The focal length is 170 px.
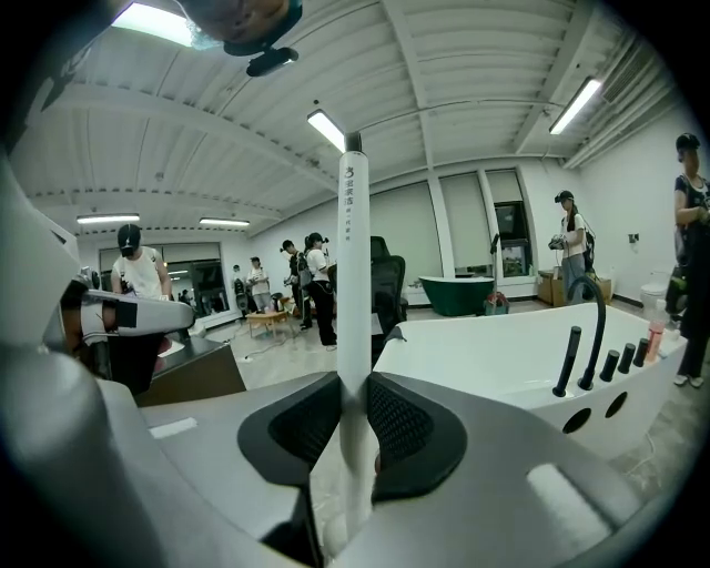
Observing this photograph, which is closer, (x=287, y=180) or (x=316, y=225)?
(x=287, y=180)

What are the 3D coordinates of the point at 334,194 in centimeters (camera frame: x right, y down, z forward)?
(-45.4, -197.7, 330.9)

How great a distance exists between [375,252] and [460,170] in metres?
3.012

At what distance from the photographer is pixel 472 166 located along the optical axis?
2328 mm

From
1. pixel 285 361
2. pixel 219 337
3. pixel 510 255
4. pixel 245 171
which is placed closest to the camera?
pixel 285 361

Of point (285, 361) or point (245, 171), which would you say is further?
point (245, 171)

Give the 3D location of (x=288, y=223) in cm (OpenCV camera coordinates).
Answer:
(-177.2, -168.5, 412.5)

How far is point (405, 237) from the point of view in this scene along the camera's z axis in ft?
10.306

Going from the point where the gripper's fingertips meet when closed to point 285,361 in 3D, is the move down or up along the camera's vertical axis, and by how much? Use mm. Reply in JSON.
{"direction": "down", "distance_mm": 823}

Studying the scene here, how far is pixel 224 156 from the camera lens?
1.576 m

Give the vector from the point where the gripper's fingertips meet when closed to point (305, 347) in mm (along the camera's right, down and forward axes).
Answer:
(-665, 767, 2022)

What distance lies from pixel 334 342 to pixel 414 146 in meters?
3.280

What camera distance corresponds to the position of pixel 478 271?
271.2 cm

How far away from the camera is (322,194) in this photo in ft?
11.195

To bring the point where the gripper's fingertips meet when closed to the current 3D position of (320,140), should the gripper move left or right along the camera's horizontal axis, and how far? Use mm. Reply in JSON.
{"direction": "left", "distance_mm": 481}

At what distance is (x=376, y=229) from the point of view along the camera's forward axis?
333.6 centimetres

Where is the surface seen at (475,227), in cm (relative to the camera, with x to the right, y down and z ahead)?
(219.0, -107.9, 259.3)

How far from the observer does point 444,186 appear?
8.785ft

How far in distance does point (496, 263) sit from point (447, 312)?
3.679 ft

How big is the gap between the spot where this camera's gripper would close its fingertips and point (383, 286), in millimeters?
992

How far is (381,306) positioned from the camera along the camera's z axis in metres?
1.121

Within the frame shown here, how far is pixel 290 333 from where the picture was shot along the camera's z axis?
9.112ft

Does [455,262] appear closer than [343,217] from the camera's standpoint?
No

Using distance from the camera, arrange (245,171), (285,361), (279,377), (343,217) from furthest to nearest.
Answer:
(245,171), (285,361), (279,377), (343,217)

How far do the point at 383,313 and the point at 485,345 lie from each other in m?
0.640

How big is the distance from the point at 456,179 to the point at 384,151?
1.474 metres

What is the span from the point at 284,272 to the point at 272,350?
8.993 ft
